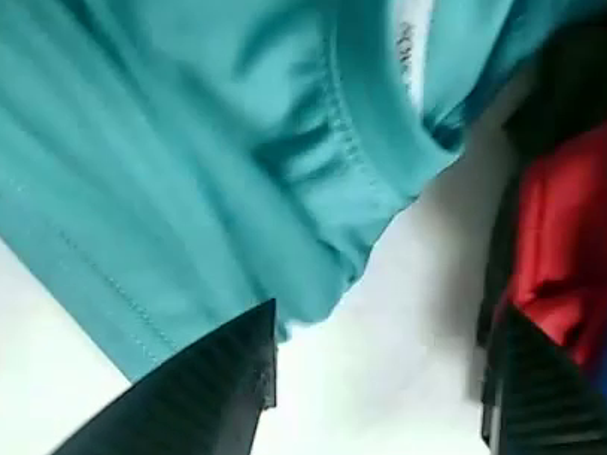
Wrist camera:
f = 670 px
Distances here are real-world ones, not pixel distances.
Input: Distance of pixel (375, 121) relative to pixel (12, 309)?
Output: About 118 millimeters
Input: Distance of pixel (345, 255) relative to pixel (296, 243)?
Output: About 15 millimeters
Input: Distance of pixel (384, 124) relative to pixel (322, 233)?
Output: About 39 millimeters
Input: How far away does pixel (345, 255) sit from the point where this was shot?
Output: About 200 millimeters
